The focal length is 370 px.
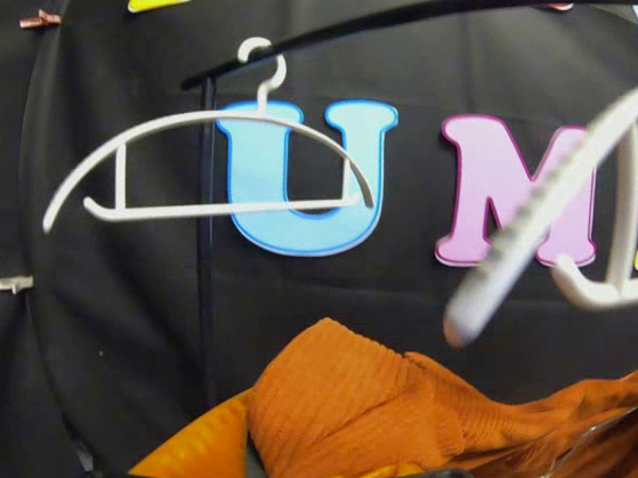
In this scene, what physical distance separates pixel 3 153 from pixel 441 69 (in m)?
0.987

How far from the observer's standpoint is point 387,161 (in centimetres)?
61.4

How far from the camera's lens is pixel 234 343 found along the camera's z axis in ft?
2.221

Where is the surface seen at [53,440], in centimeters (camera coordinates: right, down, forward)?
(-69.8, 65.9, 65.4)

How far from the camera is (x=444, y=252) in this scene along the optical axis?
2.014 feet

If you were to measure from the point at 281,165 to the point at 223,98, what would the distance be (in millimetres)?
196

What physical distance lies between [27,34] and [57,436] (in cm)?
127.1

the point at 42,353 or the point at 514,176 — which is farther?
the point at 42,353

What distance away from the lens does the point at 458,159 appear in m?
0.595

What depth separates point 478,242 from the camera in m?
0.605

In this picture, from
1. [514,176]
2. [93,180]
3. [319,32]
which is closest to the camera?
[319,32]

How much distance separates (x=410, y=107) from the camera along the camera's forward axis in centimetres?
60.2

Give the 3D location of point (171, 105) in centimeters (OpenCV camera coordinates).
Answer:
(-29.2, -30.7, 64.7)

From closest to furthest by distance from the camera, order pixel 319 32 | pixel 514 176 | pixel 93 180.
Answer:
pixel 319 32
pixel 514 176
pixel 93 180

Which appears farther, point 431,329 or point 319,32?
point 431,329

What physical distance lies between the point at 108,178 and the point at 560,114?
955 millimetres

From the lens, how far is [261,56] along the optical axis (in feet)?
1.064

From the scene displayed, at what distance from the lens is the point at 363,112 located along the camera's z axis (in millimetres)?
606

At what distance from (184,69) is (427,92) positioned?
48.6 cm

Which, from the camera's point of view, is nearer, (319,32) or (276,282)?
(319,32)

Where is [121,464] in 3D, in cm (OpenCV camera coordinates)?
(-53.4, 76.2, 74.7)

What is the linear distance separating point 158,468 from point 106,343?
81.2 cm

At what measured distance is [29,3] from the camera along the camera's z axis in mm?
546
